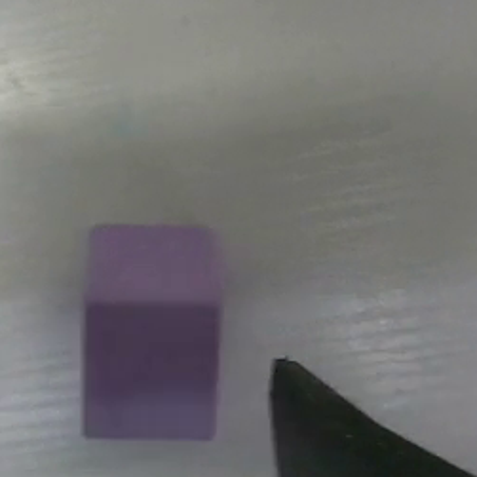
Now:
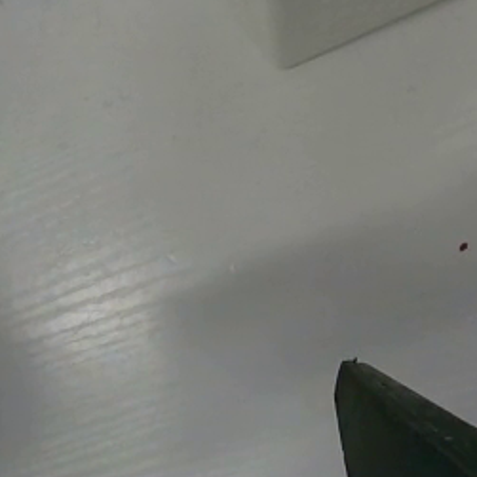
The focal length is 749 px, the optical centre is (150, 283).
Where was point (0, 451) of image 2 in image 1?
hidden
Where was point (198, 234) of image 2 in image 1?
out of view
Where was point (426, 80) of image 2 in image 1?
out of view
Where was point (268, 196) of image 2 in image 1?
out of view
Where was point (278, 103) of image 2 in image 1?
out of view
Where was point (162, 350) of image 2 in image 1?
out of view
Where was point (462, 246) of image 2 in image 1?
out of view
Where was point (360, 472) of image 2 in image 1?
on the gripper
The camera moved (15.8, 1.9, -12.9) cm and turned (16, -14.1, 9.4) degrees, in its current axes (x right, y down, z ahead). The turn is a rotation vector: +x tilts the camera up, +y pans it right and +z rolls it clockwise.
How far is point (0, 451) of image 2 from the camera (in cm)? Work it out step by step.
Same point in image 1: hidden, so can't triangulate
Depth by eye ≈ 28.8 cm
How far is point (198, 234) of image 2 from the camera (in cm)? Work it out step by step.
Same point in image 1: out of view, so can't triangulate
Depth by eye ≈ 27.0 cm
